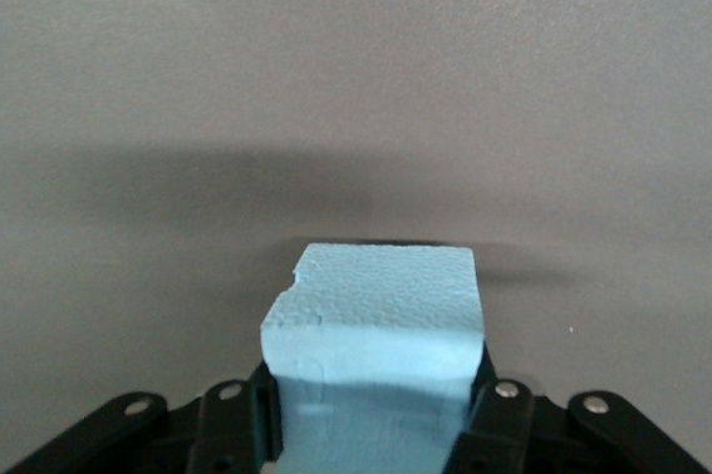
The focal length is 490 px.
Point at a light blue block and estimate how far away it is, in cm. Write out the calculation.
Pixel: (373, 339)
Edges: (268, 363), (479, 363)
Size in the image = 479 - 268 = 211 px
Real size ~ 5.2 cm
Depth = focal length * real size / size in the image = 490 * 5.2 / 211 = 12.1 cm
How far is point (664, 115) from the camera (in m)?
0.185
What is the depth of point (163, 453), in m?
0.104
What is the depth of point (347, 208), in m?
0.194
